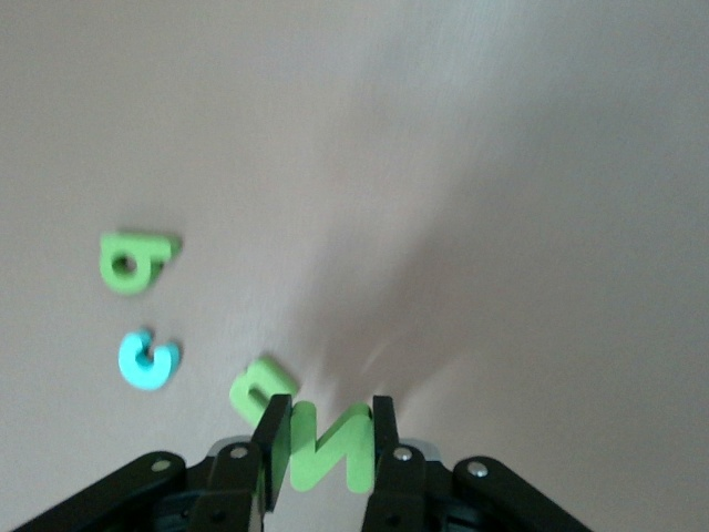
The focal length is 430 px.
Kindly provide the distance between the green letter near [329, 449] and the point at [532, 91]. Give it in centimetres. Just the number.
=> 15.9
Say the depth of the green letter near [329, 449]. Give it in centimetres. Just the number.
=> 15.3
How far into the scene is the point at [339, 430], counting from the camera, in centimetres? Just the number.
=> 15.2
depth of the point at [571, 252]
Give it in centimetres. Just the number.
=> 17.6
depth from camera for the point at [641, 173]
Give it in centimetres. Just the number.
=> 17.0
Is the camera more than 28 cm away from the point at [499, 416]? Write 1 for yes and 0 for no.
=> 0
